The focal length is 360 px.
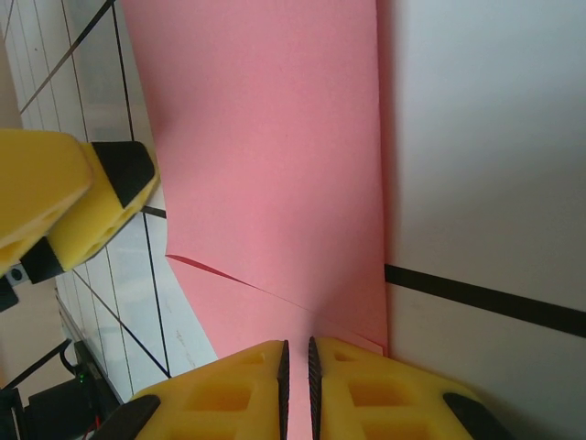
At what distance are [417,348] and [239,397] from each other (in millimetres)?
37

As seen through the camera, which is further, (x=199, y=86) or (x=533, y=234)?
(x=199, y=86)

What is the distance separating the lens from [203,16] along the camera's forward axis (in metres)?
0.105

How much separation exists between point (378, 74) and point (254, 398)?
63 mm

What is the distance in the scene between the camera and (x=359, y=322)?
0.269 feet

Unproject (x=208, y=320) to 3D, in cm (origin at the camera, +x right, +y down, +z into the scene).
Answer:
(-3.4, 3.9, 14.5)

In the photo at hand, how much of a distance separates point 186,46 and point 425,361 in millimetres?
113

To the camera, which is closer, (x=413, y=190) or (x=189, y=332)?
(x=413, y=190)

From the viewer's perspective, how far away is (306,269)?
92 millimetres

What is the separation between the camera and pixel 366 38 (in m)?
0.067

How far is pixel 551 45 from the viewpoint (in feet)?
0.160

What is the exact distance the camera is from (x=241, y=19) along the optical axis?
0.302ft

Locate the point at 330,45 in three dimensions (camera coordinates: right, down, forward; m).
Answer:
(0.008, -0.036, 0.073)

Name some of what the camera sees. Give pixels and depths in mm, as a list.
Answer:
- paper (266, 165): 95 mm

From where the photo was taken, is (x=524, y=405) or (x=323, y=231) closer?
(x=524, y=405)

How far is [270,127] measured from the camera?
91 millimetres

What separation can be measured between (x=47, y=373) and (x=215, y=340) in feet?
2.175

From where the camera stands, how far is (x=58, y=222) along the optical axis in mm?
148
